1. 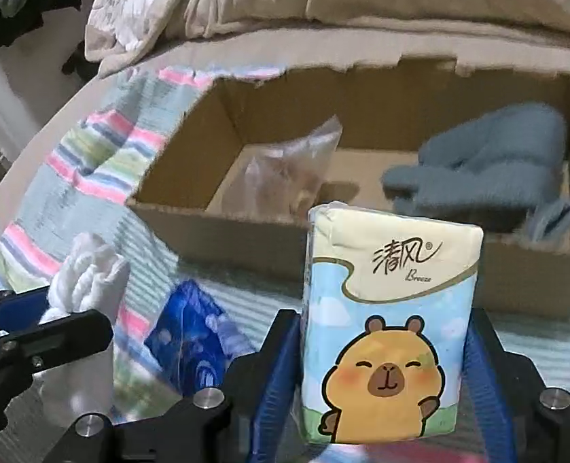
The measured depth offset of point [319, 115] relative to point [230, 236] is 7 centimetres.
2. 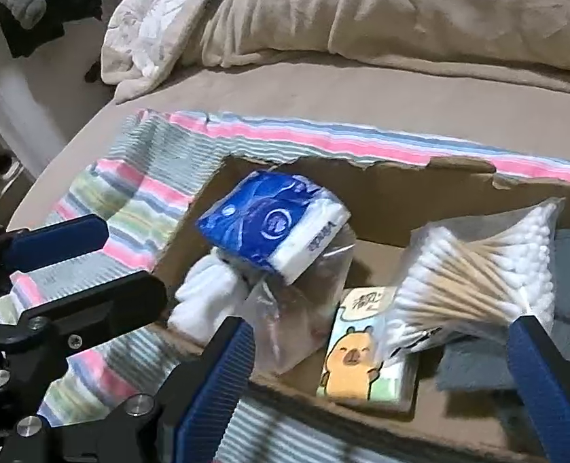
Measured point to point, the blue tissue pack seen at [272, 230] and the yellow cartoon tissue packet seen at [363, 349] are 8 centimetres apart.
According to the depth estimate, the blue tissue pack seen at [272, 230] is 22 centimetres from the camera.
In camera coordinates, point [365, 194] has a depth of 24 centimetres.
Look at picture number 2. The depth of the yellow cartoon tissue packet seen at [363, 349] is 20 centimetres.
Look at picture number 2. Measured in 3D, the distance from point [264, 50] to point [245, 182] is 37 centimetres.
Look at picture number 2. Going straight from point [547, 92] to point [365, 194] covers 25 centimetres.
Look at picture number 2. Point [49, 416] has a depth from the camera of 26 centimetres.
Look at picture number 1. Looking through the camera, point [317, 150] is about 24 centimetres away.
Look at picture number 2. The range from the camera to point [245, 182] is 26 centimetres.
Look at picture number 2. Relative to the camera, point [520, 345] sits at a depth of 10 centimetres.
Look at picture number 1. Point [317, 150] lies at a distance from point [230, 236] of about 7 centimetres.
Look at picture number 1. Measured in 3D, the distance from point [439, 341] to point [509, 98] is 18 centimetres.
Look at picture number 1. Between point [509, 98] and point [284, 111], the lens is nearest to point [509, 98].
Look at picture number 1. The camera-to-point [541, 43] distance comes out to 35 centimetres.
